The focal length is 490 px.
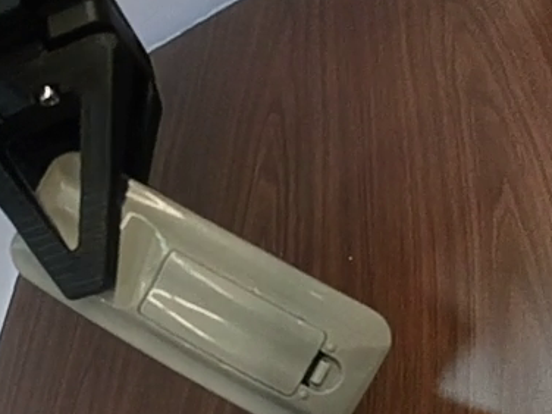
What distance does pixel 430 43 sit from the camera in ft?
1.278

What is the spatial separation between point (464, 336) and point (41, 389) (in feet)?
1.391

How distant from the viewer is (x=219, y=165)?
0.471 m

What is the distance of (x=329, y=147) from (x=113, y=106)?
27.5 centimetres

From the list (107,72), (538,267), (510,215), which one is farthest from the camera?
(510,215)

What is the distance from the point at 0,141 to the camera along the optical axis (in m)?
0.142

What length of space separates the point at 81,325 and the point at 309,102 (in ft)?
1.045

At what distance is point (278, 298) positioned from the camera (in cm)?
15.0

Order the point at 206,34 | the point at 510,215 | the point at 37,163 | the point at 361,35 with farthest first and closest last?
1. the point at 206,34
2. the point at 361,35
3. the point at 510,215
4. the point at 37,163

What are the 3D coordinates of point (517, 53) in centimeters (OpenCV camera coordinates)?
(18.3, -11.5, 33.2)

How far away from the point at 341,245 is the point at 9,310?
1.600 feet

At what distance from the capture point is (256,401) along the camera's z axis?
149 mm

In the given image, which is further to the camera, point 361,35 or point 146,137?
point 361,35

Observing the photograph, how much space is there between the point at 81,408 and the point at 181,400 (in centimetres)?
13.0

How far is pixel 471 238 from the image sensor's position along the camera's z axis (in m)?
0.287

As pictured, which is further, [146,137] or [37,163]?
[146,137]

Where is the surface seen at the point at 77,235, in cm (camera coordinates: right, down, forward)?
(-6.2, 0.9, 14.7)

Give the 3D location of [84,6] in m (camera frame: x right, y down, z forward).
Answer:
(-0.056, -0.061, 0.132)

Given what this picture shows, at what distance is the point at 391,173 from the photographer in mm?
348

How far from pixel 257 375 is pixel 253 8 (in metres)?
0.553

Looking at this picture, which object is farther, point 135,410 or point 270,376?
point 135,410

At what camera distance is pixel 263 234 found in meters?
0.391

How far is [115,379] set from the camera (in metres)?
0.402
